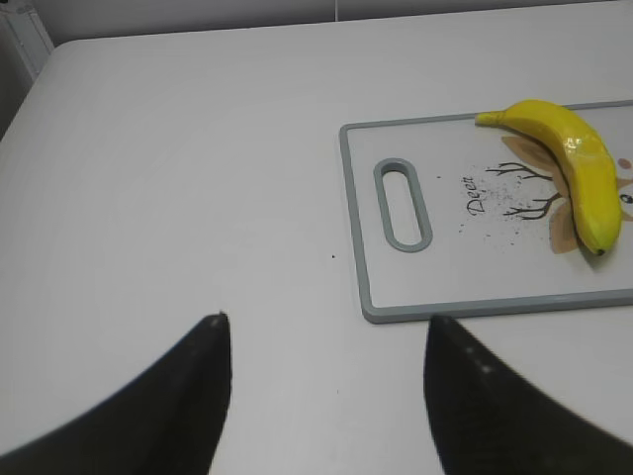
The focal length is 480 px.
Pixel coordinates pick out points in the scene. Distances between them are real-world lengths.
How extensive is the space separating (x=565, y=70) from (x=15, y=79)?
0.670 meters

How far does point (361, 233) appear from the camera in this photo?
419mm

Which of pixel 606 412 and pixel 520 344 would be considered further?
pixel 520 344

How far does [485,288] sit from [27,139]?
0.492 meters

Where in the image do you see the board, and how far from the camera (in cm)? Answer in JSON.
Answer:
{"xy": [444, 288], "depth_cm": 37.9}

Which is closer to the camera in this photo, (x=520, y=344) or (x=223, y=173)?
(x=520, y=344)

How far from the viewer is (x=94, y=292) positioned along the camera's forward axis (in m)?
0.402

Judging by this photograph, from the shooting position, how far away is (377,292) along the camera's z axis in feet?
1.250

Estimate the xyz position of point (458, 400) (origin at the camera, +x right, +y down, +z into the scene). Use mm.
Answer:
(32, 41, 112)

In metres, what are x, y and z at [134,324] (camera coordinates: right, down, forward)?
(-0.145, 0.079, 0.381)

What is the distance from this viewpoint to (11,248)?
0.436 meters

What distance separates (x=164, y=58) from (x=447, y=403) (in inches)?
23.68

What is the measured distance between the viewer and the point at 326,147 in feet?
1.627

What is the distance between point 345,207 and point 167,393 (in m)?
0.358

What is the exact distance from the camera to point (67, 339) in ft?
1.235

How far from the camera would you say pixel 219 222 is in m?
0.442

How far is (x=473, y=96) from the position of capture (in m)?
0.533
